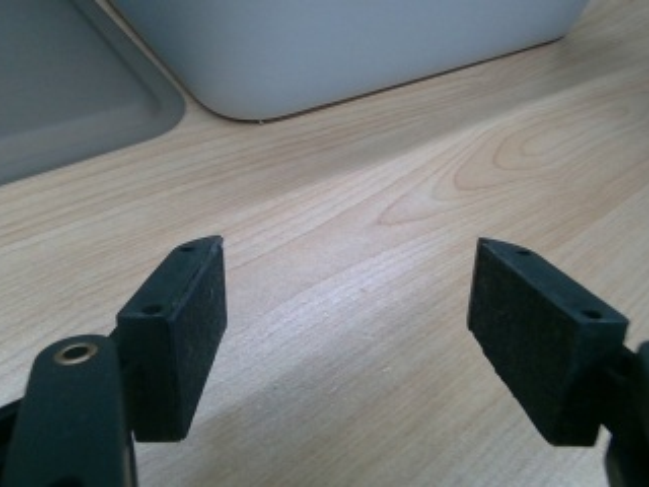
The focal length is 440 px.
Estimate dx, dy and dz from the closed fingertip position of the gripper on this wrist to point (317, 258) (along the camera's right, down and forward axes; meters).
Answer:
(-0.008, -0.002, 0.041)

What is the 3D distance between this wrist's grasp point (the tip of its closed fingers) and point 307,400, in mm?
38

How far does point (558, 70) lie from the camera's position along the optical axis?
0.29 metres

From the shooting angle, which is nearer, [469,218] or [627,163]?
[469,218]

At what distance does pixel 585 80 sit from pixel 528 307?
0.902 feet

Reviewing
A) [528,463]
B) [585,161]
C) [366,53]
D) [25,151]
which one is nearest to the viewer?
[528,463]

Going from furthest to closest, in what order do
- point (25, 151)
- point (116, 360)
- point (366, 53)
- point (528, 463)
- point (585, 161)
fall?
point (585, 161), point (366, 53), point (25, 151), point (528, 463), point (116, 360)

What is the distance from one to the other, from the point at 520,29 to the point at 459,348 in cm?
23.3

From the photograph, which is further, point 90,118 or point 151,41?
point 151,41

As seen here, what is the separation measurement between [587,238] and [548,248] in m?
0.02

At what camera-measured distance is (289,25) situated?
6.47 inches

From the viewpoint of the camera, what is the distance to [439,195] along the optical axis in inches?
7.43

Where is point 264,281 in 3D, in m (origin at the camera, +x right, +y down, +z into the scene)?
(-0.020, 0.012, 0.145)

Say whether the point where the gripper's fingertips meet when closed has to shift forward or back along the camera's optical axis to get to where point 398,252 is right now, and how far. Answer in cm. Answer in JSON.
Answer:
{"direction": "forward", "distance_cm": 5.0}

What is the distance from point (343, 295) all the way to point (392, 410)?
4.0 centimetres

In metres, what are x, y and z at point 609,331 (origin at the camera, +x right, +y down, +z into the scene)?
(0.042, 0.013, 0.067)

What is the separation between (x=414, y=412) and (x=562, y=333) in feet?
0.21

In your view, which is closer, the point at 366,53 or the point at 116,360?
the point at 116,360

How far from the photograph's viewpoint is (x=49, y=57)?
0.20 m

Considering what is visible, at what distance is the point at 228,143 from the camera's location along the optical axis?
0.617 ft

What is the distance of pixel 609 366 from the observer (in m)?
0.07

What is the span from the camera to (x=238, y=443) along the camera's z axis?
0.11 meters

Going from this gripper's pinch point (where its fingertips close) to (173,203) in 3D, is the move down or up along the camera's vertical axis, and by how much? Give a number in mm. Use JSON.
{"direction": "up", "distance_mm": 22}

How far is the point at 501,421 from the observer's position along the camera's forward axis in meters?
0.13

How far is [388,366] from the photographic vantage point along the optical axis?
0.13 metres

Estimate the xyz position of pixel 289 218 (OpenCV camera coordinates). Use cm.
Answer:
(-1.4, -1.0, 16.5)

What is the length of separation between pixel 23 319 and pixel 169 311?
0.08 metres
